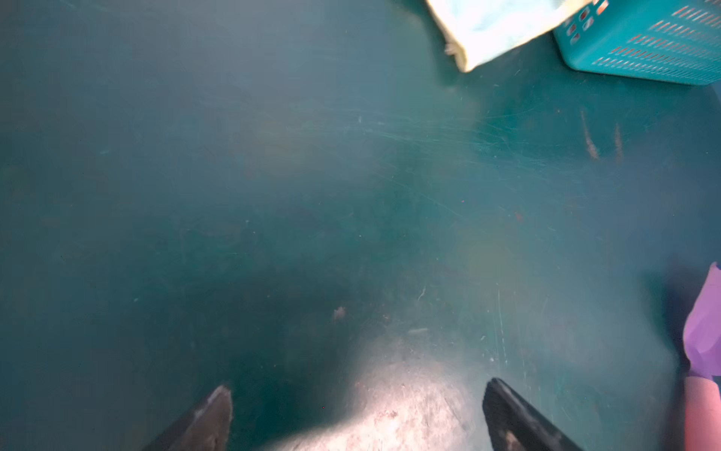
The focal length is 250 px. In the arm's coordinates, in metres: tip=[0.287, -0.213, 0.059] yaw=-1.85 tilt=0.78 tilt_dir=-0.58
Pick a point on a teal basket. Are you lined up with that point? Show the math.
Teal basket: at (657, 40)
Going straight down, the gripper lands at: (329, 362)
Offset right in the picture ≈ 0.296 m
Offset up in the picture ≈ 0.258 m
Picture right, in the arm's axes = (cos(yaw), sin(yaw)) = (cos(-1.85), sin(-1.85)) = (-0.276, -0.961)
Picture up, in the arm's axes = (-sin(yaw), cos(yaw)) = (0.961, -0.276)
Move = offset right · picture right + offset up · picture up = 0.296 · (-0.276, -0.961) + 0.258 · (0.961, -0.276) = (0.166, -0.356) m
Target = tip + move = (0.287, -0.213) + (0.166, -0.356) = (0.453, -0.569) m
Distance to move = √(0.166² + (-0.356)²) = 0.393 m
Lined up (within 0.02 m)? 0.393 ≥ 0.02, so no
